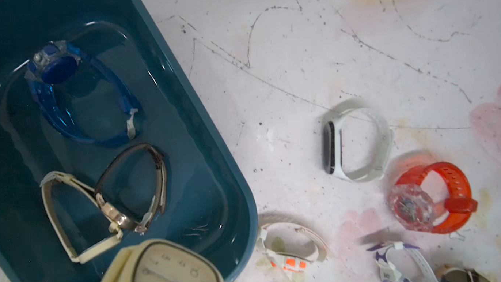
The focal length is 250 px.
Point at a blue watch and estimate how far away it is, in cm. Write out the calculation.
Pixel: (52, 65)
Edge pixels: (53, 127), (110, 70)
Size in pixels = √((110 - 53)² + (127 - 70)²) = 81 px
Real size ≈ 6.4 cm
Depth = focal length · real size / size in pixels = 250 · 6.4 / 81 = 19.8 cm
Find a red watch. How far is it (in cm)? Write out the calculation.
Pixel: (410, 203)
Edge pixels: (399, 221), (466, 177)
Size in pixels = √((466 - 399)² + (221 - 177)²) = 80 px
Real size ≈ 7.6 cm
Depth = focal length · real size / size in pixels = 250 · 7.6 / 80 = 23.8 cm
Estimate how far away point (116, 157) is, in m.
0.222
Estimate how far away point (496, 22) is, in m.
0.247
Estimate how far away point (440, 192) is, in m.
0.253
